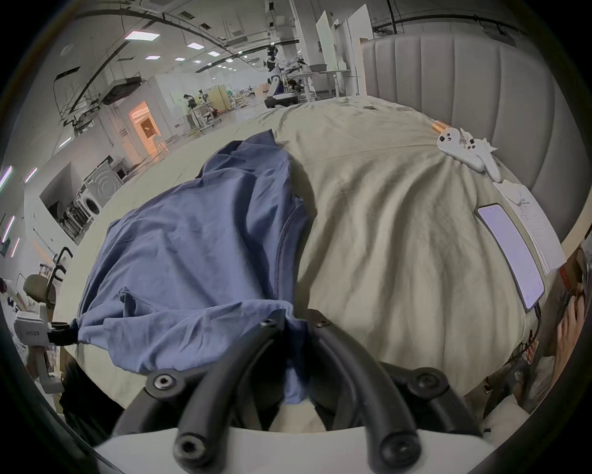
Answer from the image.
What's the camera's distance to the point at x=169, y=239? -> around 9.1 inches
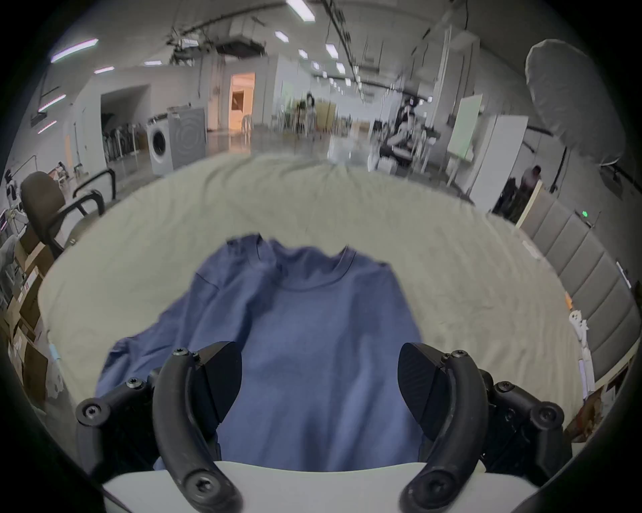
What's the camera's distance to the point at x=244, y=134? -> around 177.3 inches
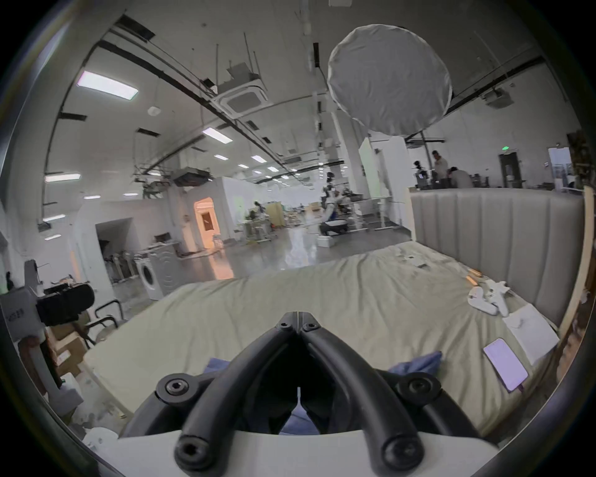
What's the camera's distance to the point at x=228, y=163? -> around 288.7 inches
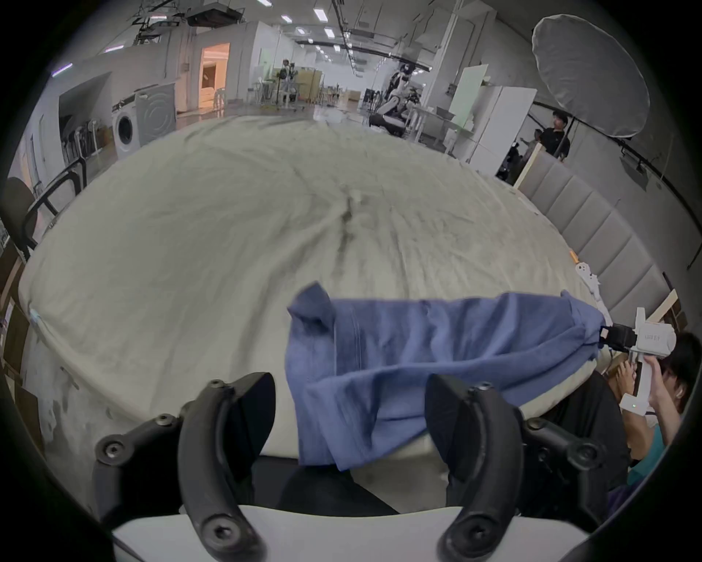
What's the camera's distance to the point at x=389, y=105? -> around 113.4 inches
